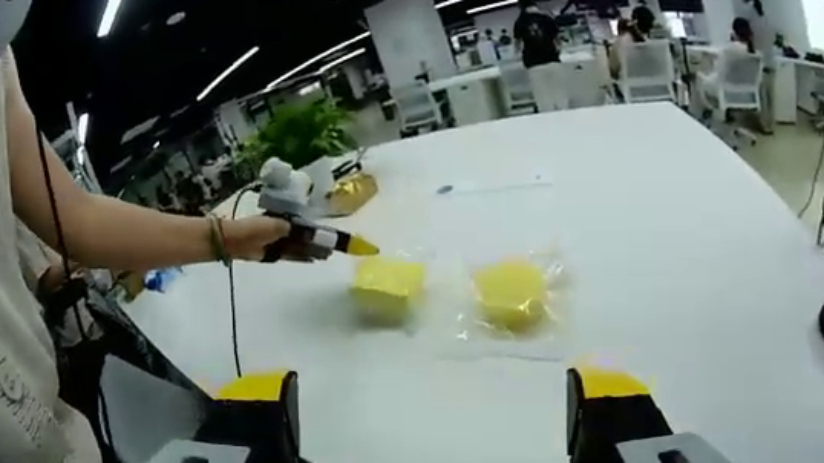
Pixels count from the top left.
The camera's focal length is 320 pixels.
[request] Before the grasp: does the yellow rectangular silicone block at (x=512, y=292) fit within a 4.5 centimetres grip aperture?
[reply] No.
